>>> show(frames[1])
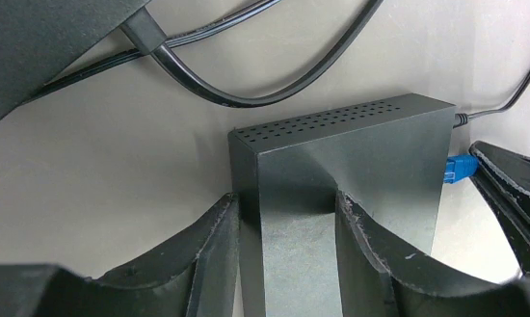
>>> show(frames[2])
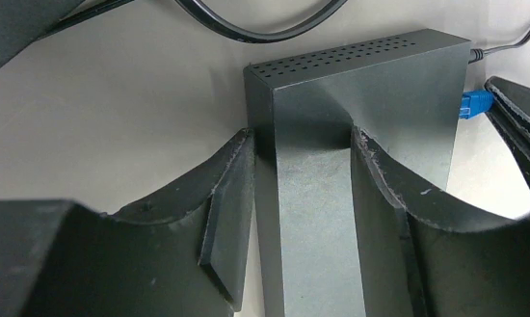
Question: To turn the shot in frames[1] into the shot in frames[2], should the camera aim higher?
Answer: no

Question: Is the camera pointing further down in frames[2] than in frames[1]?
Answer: yes

